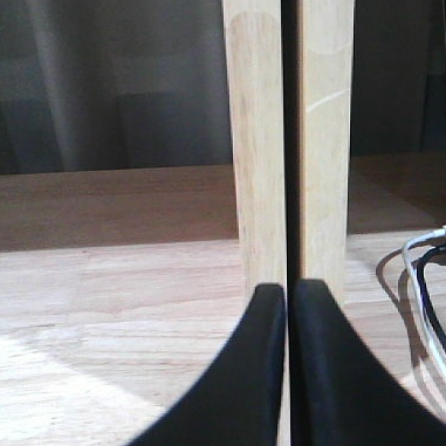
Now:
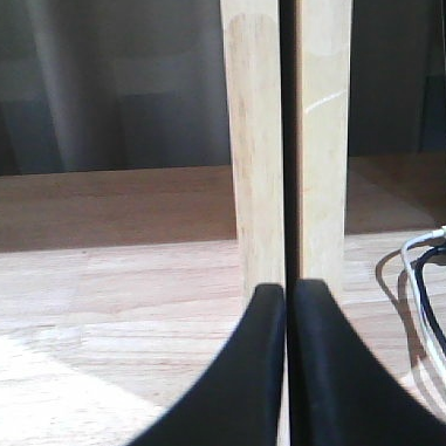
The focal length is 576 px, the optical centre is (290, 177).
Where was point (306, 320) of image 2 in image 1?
on the gripper
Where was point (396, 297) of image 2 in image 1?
[397, 297]
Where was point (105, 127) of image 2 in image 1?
[106, 126]
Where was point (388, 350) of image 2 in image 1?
[388, 350]
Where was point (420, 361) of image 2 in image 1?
[422, 361]
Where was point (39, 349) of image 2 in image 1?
[39, 349]
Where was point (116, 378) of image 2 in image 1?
[116, 378]
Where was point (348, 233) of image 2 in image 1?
[349, 233]
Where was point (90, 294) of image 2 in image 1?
[91, 293]
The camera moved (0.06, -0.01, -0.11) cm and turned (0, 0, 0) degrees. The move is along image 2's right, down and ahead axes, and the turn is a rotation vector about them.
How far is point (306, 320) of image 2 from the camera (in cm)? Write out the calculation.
Same point in image 1: it moves with the camera, so can't triangulate
Depth: about 9.8 cm
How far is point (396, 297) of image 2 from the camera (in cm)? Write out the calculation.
Same point in image 1: (397, 297)
Lens distortion: small
Without the rotation = (397, 297) rotated by (0, 0, 0) degrees = (397, 297)
Parallax in x = 397 - 396 = 1 px, too small to triangulate
Depth: about 36.6 cm
